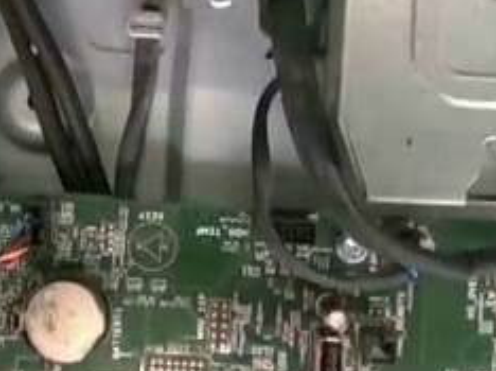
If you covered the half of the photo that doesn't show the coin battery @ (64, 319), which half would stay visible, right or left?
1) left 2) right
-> 1
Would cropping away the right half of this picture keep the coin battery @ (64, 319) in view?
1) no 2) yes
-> 2
